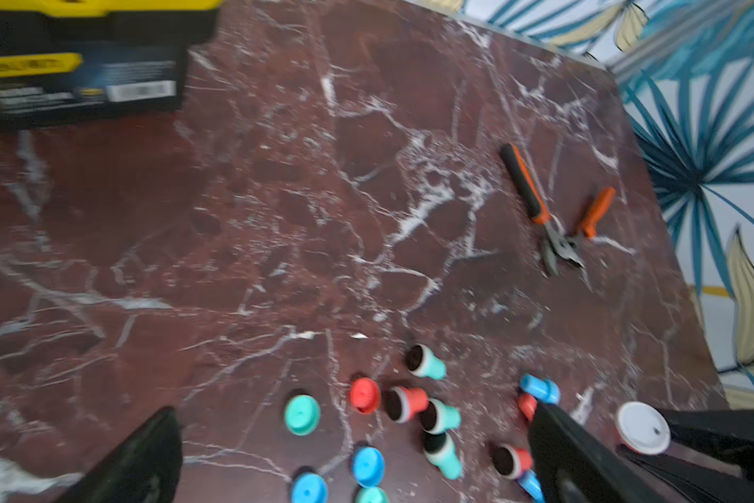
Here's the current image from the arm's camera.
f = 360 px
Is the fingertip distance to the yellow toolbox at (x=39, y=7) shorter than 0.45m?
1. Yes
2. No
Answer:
1
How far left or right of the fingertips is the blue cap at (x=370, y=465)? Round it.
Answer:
0.01m right
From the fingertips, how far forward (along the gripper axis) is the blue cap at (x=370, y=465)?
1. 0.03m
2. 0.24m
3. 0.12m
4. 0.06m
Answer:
3
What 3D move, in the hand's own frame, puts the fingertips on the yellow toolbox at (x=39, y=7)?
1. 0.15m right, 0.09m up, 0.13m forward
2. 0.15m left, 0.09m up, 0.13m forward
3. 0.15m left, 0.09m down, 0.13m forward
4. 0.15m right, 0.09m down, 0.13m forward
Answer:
2
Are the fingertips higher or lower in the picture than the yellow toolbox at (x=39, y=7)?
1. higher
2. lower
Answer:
2
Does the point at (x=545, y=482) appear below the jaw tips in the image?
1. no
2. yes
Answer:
2
